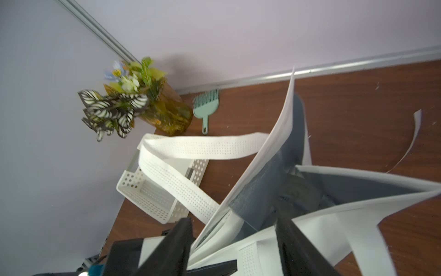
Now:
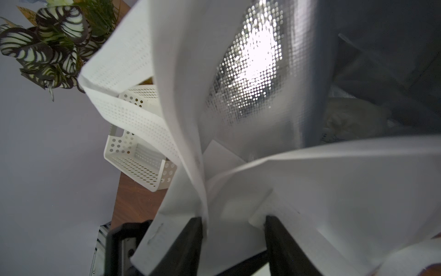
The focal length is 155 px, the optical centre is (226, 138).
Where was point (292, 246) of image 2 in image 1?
on the gripper
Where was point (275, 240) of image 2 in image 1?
on the gripper
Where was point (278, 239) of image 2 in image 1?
on the gripper
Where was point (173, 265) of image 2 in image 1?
on the gripper
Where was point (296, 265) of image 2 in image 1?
on the gripper
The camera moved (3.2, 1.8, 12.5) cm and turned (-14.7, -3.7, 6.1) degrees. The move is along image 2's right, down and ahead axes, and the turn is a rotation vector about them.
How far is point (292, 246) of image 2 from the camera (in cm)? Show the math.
Match in image 1: it moves with the camera, so can't triangulate
Depth by eye ~ 7.0 cm
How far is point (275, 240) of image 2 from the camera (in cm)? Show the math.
Match in image 1: it moves with the camera, so can't triangulate
Depth by eye ~ 7.8 cm
